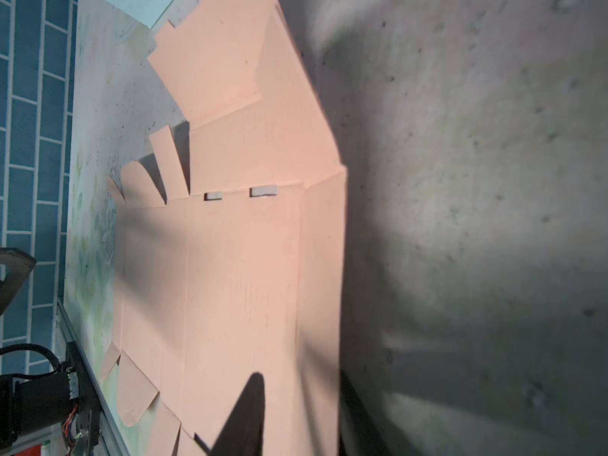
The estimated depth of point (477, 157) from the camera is 7.4 cm.
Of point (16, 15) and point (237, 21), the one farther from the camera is point (16, 15).
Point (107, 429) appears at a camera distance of 29.1 cm.
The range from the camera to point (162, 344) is 19.3 cm.
